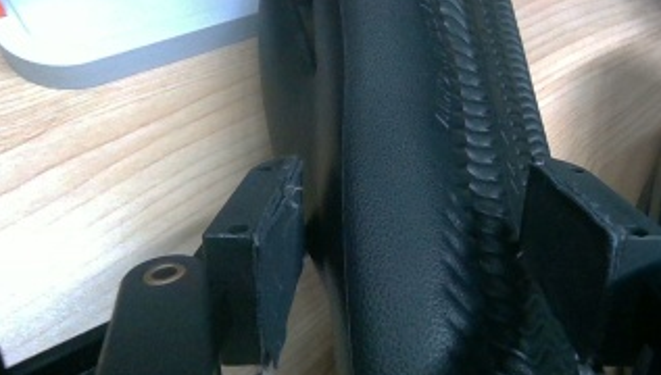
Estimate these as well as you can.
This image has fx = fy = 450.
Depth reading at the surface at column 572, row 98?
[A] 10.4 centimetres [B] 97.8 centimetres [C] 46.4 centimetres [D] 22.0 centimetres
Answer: D
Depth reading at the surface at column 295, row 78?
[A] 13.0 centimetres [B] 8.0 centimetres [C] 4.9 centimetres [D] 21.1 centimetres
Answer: A
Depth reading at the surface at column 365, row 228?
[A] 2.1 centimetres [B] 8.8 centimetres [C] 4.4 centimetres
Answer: B
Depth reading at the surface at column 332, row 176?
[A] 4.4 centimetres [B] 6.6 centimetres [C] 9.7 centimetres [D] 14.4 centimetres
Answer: C
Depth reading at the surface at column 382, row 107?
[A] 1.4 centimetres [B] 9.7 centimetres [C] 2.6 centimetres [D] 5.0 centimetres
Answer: B
